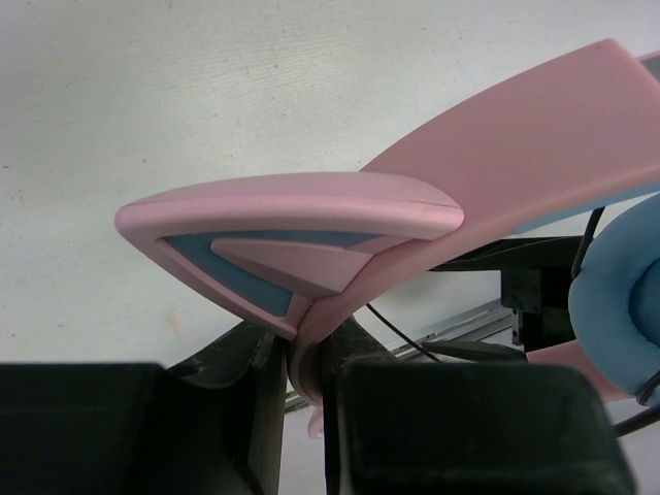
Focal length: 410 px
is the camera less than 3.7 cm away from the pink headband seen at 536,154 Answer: no
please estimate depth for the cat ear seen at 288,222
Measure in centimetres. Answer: 7.3 cm
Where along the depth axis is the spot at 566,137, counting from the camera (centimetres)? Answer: 6.9 cm
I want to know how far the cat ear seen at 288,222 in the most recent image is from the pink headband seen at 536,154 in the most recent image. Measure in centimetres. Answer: 4.4 cm
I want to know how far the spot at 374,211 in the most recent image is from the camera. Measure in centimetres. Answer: 7.1 cm
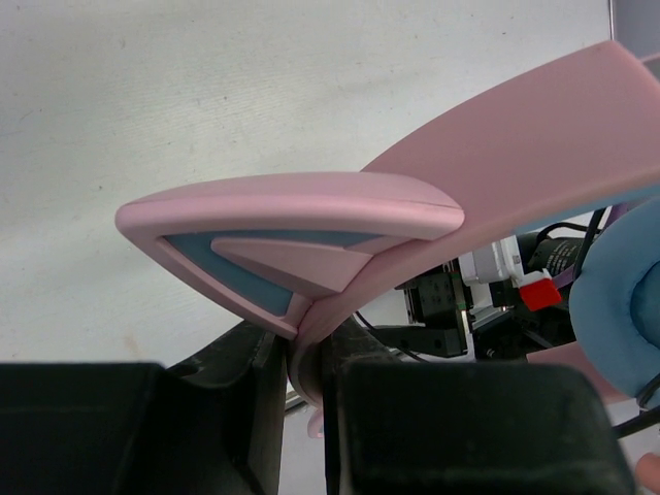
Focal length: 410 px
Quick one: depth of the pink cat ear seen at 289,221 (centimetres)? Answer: 7.3 cm
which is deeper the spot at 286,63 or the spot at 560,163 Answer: the spot at 286,63
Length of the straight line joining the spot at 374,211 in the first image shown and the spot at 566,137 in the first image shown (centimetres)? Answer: 3.5 cm
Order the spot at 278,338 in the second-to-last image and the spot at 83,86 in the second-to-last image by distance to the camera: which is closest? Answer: the spot at 278,338 in the second-to-last image
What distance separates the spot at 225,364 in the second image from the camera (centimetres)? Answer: 7.8 cm
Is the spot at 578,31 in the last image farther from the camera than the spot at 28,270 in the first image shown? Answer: yes
